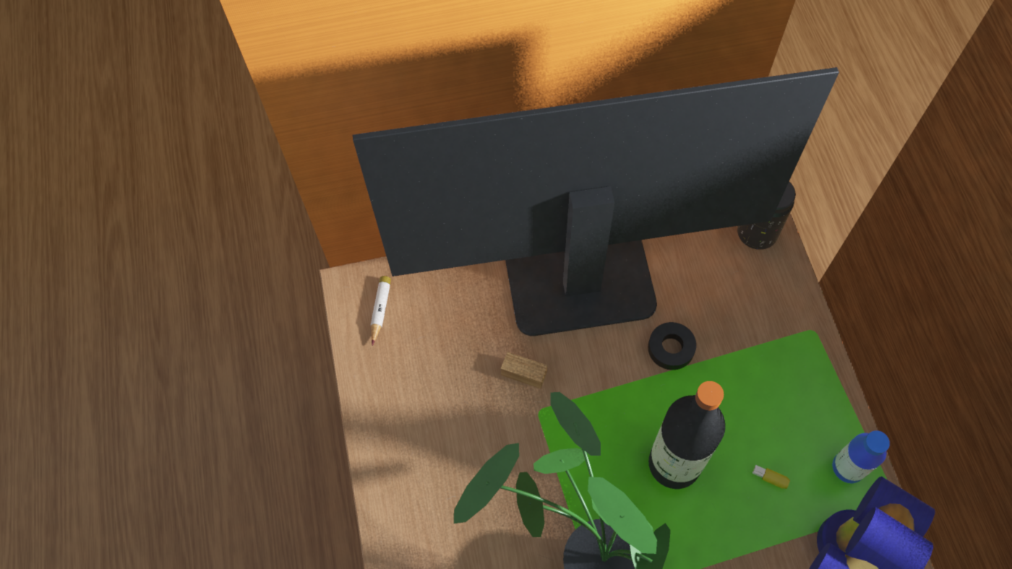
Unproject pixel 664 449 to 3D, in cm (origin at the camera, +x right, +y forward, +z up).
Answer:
(20.7, 125.8, -21.5)

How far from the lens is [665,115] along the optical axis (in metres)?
1.139

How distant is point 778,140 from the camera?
1229mm

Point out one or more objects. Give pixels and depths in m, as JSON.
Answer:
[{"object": "marker", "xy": [379, 306], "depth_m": 1.485}, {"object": "block", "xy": [523, 370], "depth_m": 1.422}]

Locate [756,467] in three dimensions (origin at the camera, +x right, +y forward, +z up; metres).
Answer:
(0.356, 1.369, -0.260)

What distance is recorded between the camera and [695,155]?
1.231 meters

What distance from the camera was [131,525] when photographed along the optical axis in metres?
2.278

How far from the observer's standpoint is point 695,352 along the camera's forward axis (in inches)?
56.65

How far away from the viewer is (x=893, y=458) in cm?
189.8

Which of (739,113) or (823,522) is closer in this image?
(739,113)

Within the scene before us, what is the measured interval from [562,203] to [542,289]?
24.3 centimetres

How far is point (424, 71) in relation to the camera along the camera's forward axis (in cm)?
136.8

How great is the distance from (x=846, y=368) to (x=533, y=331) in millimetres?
471

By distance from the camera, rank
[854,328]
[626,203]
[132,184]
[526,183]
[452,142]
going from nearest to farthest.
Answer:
[452,142] → [526,183] → [626,203] → [854,328] → [132,184]

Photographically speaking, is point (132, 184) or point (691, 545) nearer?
point (691, 545)

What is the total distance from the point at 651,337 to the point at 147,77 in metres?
2.021

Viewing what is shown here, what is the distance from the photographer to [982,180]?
141.4cm

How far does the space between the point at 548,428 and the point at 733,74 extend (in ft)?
2.089
